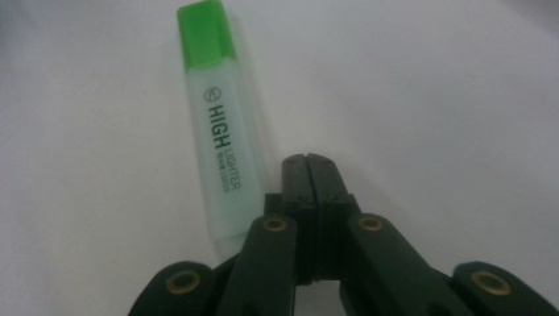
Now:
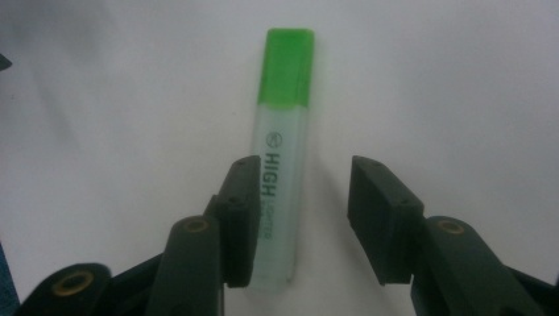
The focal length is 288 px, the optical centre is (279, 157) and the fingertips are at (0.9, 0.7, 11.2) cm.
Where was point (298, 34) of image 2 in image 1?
[207, 3]
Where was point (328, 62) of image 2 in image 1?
[245, 36]
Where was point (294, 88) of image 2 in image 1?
[218, 47]
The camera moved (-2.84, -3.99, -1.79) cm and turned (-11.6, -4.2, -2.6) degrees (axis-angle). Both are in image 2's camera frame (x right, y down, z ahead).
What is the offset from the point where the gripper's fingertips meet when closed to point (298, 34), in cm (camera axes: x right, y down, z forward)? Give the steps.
In image 1: (207, 3)
Lens distortion: small
With the camera's turn undone = (207, 3) rotated by (11.6, 4.2, 2.6) degrees = (230, -82)
Disparity in y = -82 - 34 = -116 px
Pixels from centre = -82 - 157 = -239 px
Depth = (focal length * move down - pixels from centre * move ahead) / disparity = (288 * (-3.99) - (-239) * (-1.79)) / (-116) = (-1149.12 - 427.81) / (-116) = -1576.93 / (-116) = 13.6 cm
Right of the camera = (x - centre x) * depth / focal length = (298 - 279) * 13.6 / 288 = 0.9 cm
Down from the camera = (y - centre y) * depth / focal length = (34 - 157) * 13.6 / 288 = -5.8 cm
Offset = (right, down, depth) - fingertips = (0.9, -5.8, 13.6) - (0.9, 0.7, 11.2) = (0.0, -6.5, 2.4) cm
Between the fingers? no
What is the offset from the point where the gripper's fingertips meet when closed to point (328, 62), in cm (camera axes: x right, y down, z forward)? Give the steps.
In image 1: (245, 36)
Lens distortion: small
With the camera's turn undone = (245, 36) rotated by (11.6, 4.2, 2.6) degrees = (271, -40)
Disparity in y = -40 - 62 = -102 px
Pixels from centre = -40 - 157 = -197 px
Depth = (focal length * move down - pixels from centre * move ahead) / disparity = (288 * (-3.99) - (-197) * (-1.79)) / (-102) = (-1149.12 - 352.63) / (-102) = -1501.75 / (-102) = 14.7 cm
Right of the camera = (x - centre x) * depth / focal length = (328 - 279) * 14.7 / 288 = 2.5 cm
Down from the camera = (y - centre y) * depth / focal length = (62 - 157) * 14.7 / 288 = -4.8 cm
Offset = (right, down, depth) - fingertips = (2.5, -4.8, 14.7) - (0.9, 0.7, 11.2) = (1.6, -5.5, 3.5) cm
Between the fingers? no
